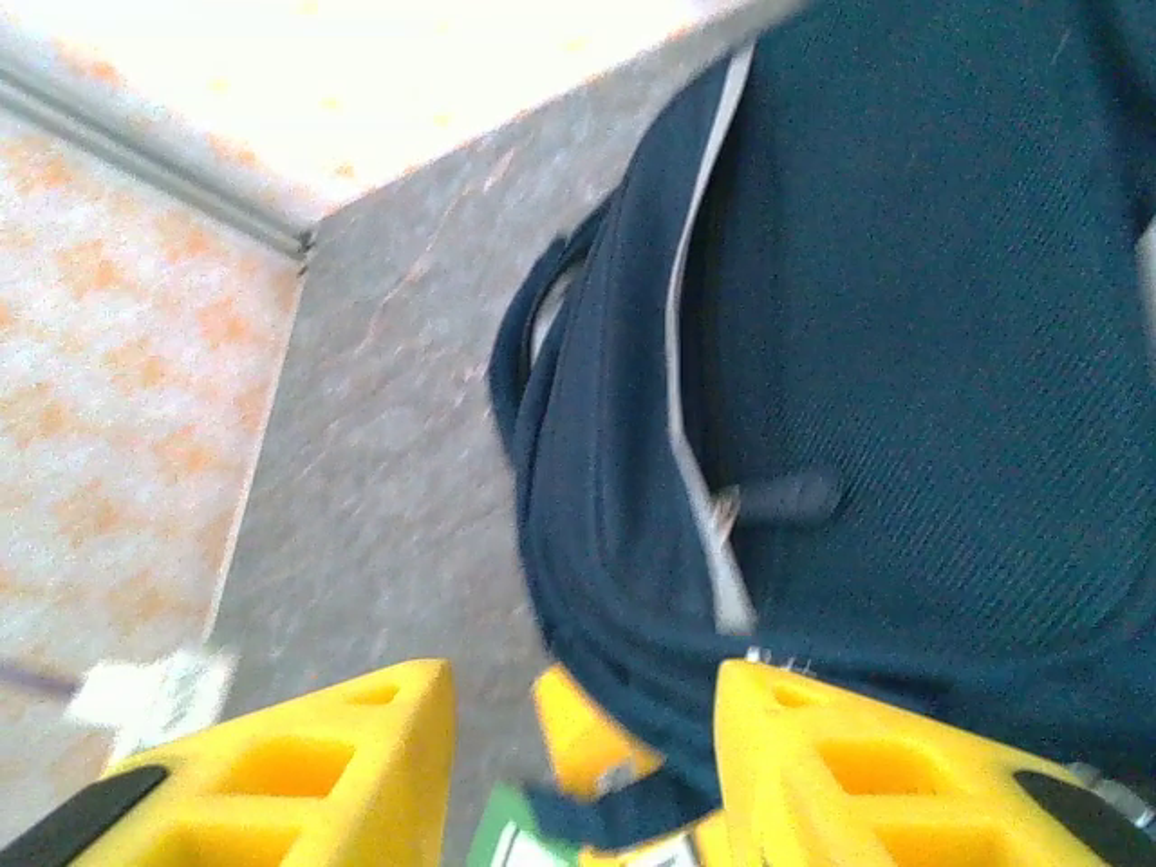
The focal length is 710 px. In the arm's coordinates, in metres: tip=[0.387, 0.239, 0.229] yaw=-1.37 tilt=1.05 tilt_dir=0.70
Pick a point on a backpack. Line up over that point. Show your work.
Backpack: pixel (824, 410)
Where the gripper would land: (878, 712)
Error right in the picture ≈ -0.004 m
Error up in the picture ≈ 0.085 m
Picture right, in the arm's axes = (cos(yaw), sin(yaw)) = (cos(-1.37), sin(-1.37)) = (0.199, -0.980)
Picture up, in the arm's axes = (-sin(yaw), cos(yaw)) = (0.980, 0.199)
Move = error right × picture right + error up × picture up = -0.004 × (0.199, -0.980) + 0.085 × (0.980, 0.199) = (0.083, 0.021) m
Goal = tip + move = (0.387, 0.239) + (0.083, 0.021) = (0.470, 0.260) m
Length of the move = √(0.083² + 0.021²) = 0.086 m
Lined up before moving (within 0.02 m)? 0.086 ≥ 0.02, so no
